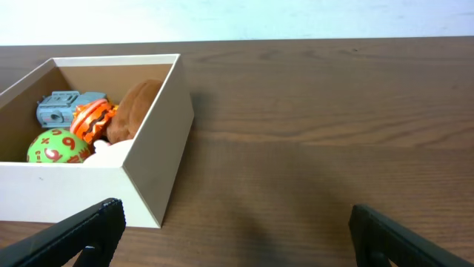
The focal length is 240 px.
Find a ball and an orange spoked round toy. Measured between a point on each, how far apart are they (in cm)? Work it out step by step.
Ball: pixel (56, 147), depth ≈ 26.5 cm
Orange spoked round toy: pixel (94, 114), depth ≈ 27.0 cm
Offset across the image ≈ 5.4 cm
Depth offset = 27.0 − 26.5 = 0.5 cm
Straight-line distance = √(offset across the image² + depth offset²) = √(5.4² + 0.5²) = 5.4 cm
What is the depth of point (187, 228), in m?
0.248
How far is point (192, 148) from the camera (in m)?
0.332
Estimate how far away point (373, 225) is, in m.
0.079
